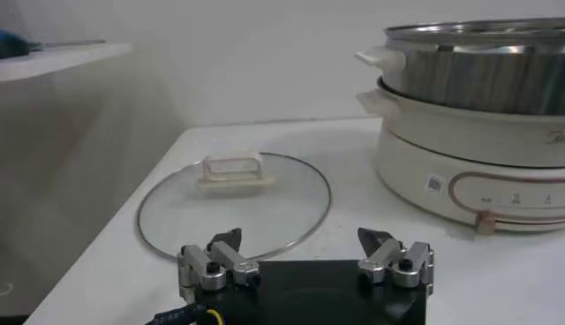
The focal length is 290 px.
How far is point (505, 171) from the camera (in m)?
0.30
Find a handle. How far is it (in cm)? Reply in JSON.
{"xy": [383, 57], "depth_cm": 34.7}
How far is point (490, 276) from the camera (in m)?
0.29
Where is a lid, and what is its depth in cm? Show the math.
Position in the image: (261, 193)
Edge pixels: (139, 206), (329, 206)
Size in the image = 329 - 139 = 190 px
Actual size ≈ 28.5 cm
Distance = focal length · actual size / size in the image = 290 · 28.5 / 190 = 43.5 cm
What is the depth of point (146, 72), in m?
0.68
